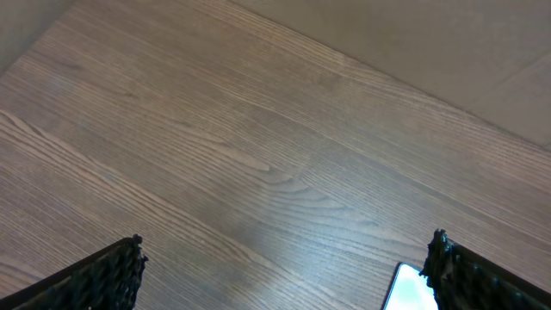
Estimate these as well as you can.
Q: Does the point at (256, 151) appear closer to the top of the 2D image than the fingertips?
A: yes
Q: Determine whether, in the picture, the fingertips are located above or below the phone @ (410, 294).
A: above
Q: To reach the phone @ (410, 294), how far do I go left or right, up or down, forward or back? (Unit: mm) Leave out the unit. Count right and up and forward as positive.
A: [190, -277, 197]
